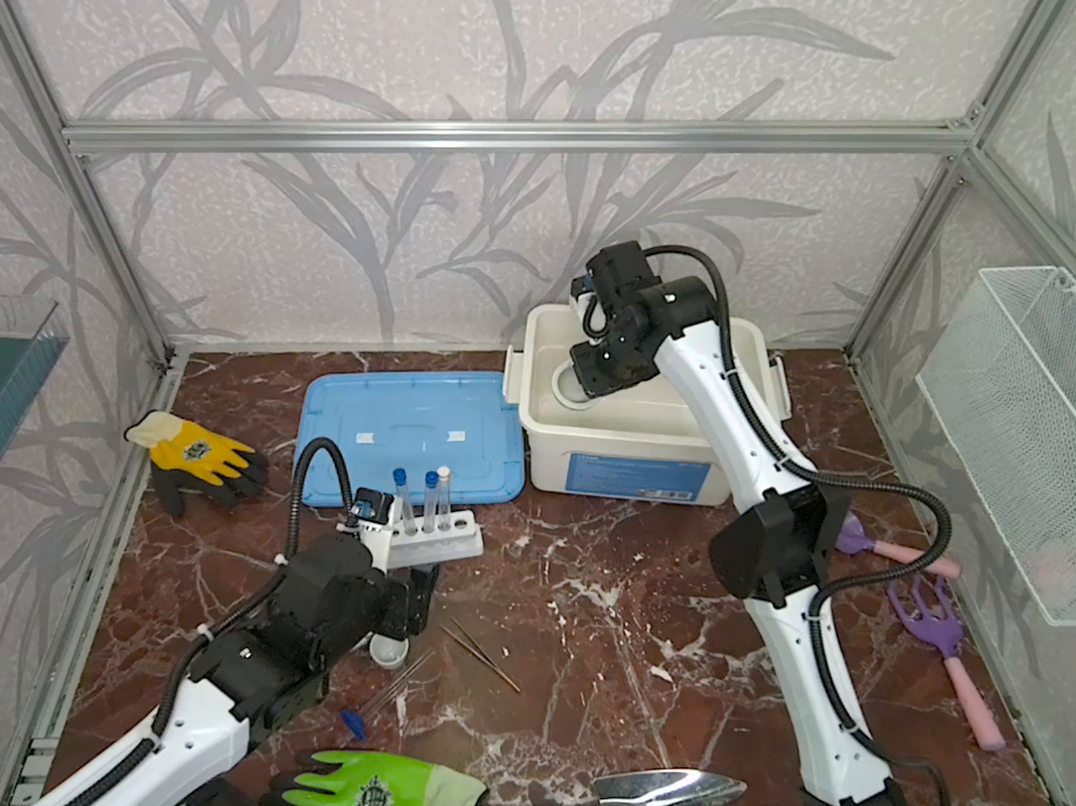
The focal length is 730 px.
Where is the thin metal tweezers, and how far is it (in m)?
(474, 647), 0.903 m
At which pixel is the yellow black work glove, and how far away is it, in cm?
(188, 462), 106.5 cm
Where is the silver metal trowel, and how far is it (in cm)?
(621, 803), 80.0 cm
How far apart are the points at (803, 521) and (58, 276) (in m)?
0.981
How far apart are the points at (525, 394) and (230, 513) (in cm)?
45.5
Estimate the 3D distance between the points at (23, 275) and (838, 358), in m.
1.241
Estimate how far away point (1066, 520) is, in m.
0.803
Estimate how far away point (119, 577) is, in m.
0.983
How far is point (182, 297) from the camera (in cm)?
120.6
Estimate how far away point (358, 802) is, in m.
0.778
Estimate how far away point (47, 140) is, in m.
0.948
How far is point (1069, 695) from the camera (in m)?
0.852
